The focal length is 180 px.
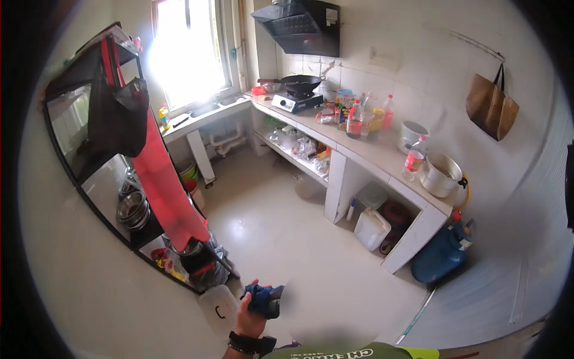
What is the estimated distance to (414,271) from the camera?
109.9 centimetres

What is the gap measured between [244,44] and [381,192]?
7.024 feet

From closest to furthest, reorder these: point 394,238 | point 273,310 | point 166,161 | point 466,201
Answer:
1. point 273,310
2. point 166,161
3. point 466,201
4. point 394,238

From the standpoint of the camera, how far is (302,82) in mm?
1432

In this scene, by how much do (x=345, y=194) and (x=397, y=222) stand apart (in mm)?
528

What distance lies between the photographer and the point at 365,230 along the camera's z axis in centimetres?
133.2

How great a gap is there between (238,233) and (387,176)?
1352 mm

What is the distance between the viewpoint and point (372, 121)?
107.6 centimetres

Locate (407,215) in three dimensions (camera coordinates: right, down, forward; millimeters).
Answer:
(856, 229, 1258)

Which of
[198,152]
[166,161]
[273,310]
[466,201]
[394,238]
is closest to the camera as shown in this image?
[273,310]

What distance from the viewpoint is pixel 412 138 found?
93.0 cm

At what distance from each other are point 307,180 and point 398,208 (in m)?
0.876

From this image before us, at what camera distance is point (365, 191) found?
1528 millimetres

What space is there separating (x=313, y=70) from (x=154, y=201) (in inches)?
65.43

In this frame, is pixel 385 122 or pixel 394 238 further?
pixel 394 238

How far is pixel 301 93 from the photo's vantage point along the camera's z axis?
1.442 metres

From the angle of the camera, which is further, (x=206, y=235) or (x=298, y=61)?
(x=298, y=61)

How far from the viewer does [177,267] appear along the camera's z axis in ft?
2.540

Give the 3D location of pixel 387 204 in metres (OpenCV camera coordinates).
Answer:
(0.742, 0.151, 1.417)

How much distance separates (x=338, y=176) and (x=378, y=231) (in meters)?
0.501

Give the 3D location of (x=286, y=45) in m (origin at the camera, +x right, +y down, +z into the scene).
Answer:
(-0.115, -1.334, 1.367)

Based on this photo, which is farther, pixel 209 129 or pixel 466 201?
pixel 209 129

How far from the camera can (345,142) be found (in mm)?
1168
